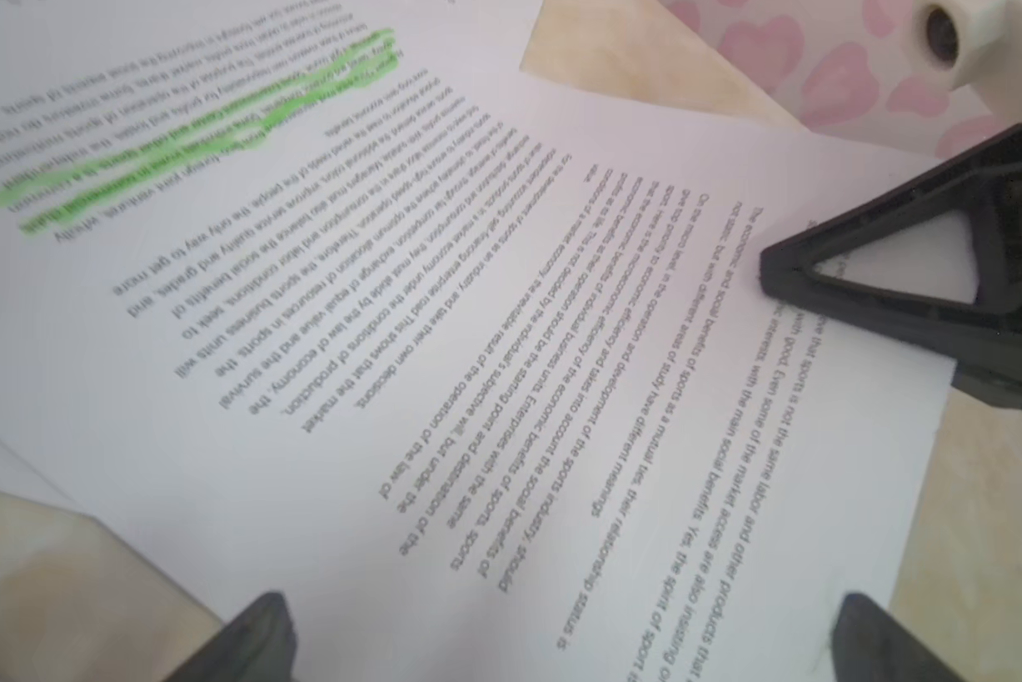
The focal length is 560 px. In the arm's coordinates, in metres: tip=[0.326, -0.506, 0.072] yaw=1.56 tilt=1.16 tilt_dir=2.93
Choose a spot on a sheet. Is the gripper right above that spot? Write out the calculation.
Sheet: at (354, 308)
Where the gripper would land: (456, 668)
Gap right in the picture ≈ -0.042 m
Gap up in the picture ≈ 0.085 m
Picture right, in the arm's axes = (cos(yaw), sin(yaw)) = (cos(1.56), sin(1.56)) = (0.011, 1.000)
Picture up, in the arm's axes = (-sin(yaw), cos(yaw)) = (-1.000, 0.011)
Move = gap right * picture right + gap up * picture up = -0.042 * (0.011, 1.000) + 0.085 * (-1.000, 0.011) = (-0.085, -0.041) m
Target = tip + move = (0.326, -0.506) + (-0.085, -0.041) = (0.241, -0.547) m
Length of the move = sqrt((-0.085)^2 + (-0.041)^2) = 0.094 m
Lined up (within 0.02 m)? 0.094 >= 0.02, so no
